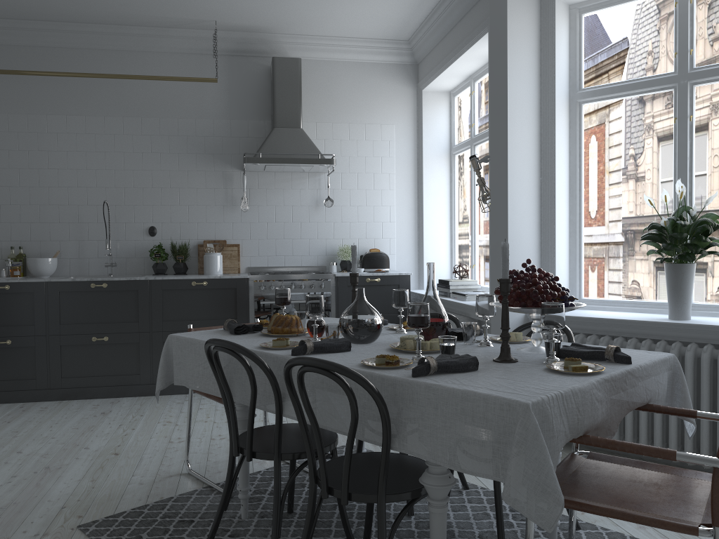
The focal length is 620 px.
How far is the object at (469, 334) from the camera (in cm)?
265.5
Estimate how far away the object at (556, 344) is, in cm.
228.2
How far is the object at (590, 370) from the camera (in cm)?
206.7
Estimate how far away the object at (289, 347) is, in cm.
264.5
